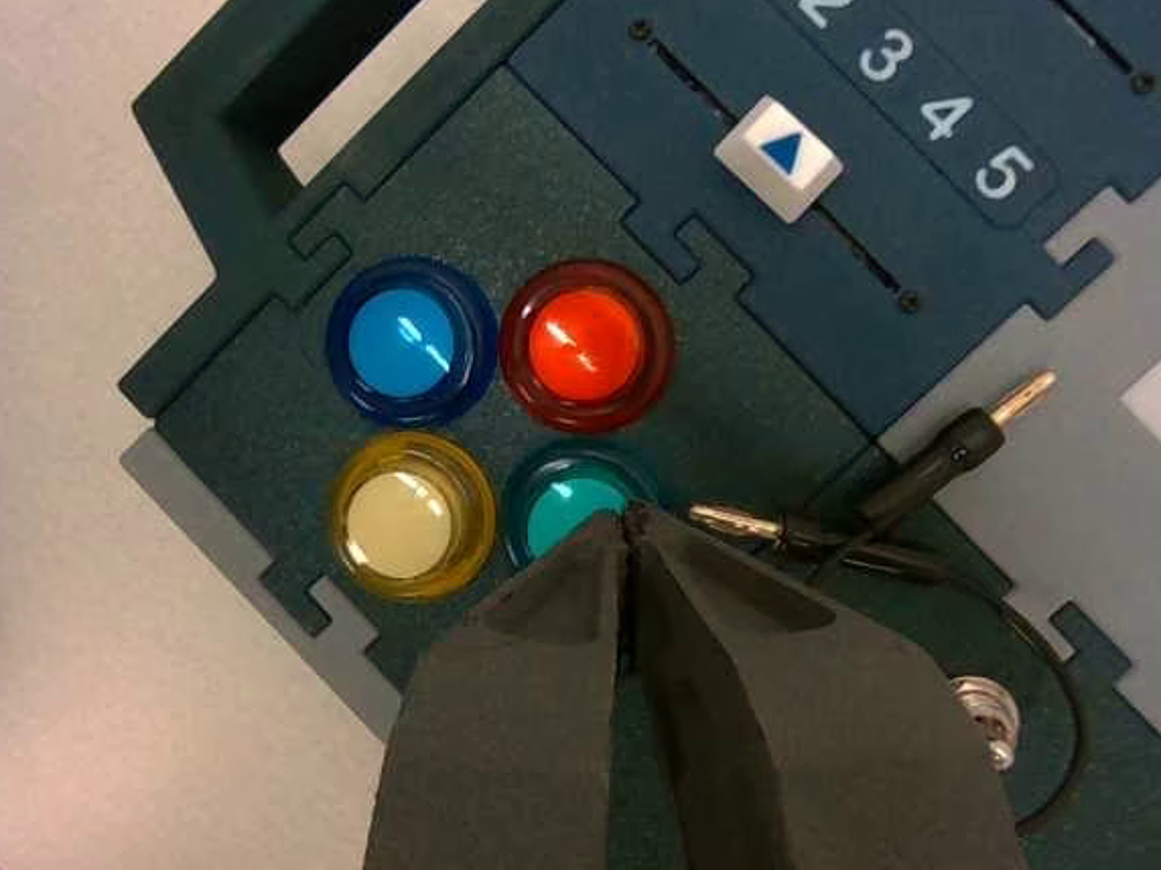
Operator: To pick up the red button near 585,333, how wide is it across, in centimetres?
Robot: 2 centimetres
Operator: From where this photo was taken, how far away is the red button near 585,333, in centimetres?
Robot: 16 centimetres
